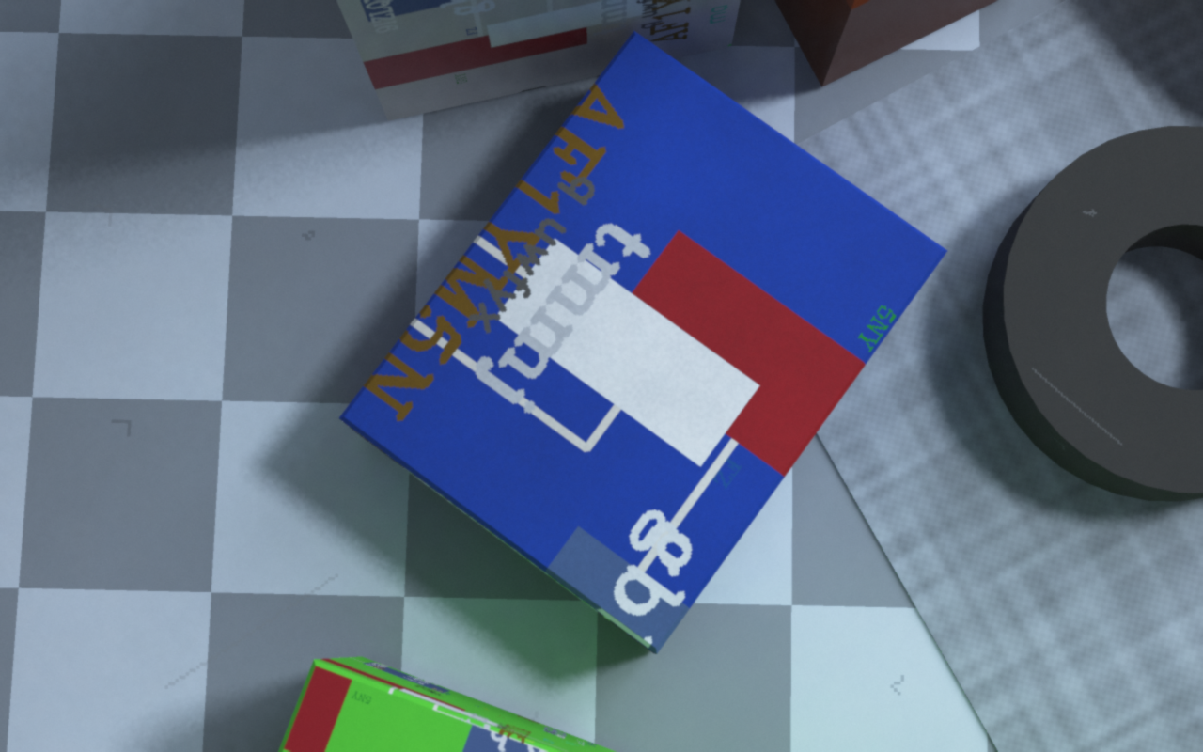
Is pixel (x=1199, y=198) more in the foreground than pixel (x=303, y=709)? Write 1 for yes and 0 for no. 0
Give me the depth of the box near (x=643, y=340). 12.5 inches.
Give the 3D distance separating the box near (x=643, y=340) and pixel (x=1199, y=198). 4.4 inches.
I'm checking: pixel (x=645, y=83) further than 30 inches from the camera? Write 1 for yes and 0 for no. 0
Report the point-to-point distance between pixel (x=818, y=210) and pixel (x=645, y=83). 1.6 inches.
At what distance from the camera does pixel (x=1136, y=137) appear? 13.2 inches.
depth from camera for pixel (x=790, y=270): 12.6 inches.
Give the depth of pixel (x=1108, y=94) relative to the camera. 14.0 inches.
